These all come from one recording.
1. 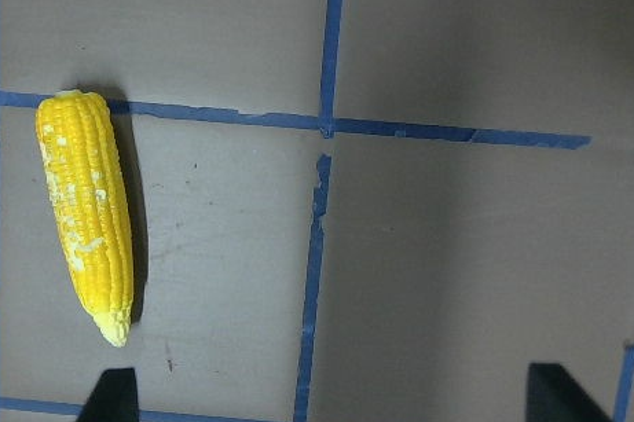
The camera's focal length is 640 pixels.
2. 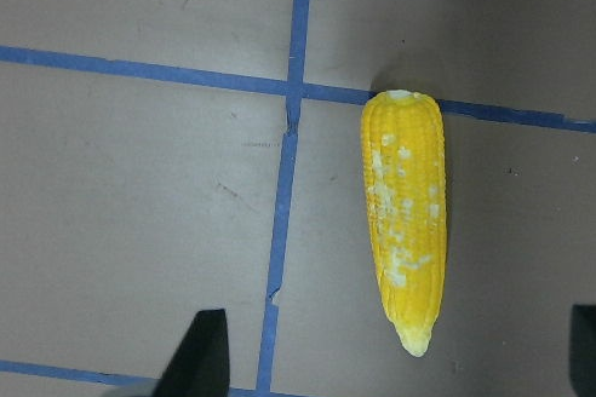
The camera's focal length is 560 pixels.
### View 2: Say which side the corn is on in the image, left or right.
Right.

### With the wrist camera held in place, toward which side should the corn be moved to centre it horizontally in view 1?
Right.

